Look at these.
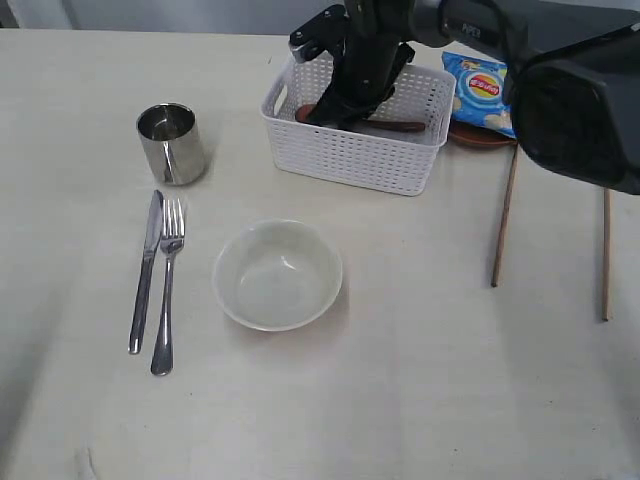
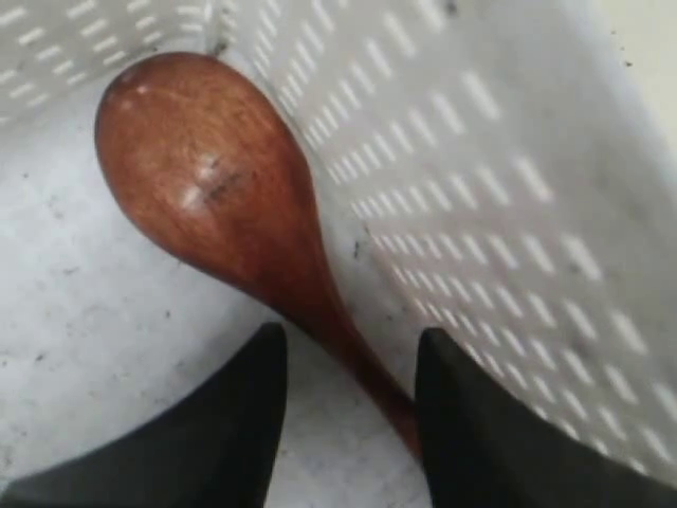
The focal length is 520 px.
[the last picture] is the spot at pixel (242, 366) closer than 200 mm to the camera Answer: yep
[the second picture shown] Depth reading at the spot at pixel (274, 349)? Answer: about 102 mm
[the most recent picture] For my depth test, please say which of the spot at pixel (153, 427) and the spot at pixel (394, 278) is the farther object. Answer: the spot at pixel (394, 278)
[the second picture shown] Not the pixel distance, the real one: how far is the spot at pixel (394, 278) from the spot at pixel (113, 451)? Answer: about 82 mm
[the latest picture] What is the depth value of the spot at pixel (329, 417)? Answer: about 130 mm
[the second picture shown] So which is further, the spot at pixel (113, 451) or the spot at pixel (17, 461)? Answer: the spot at pixel (17, 461)
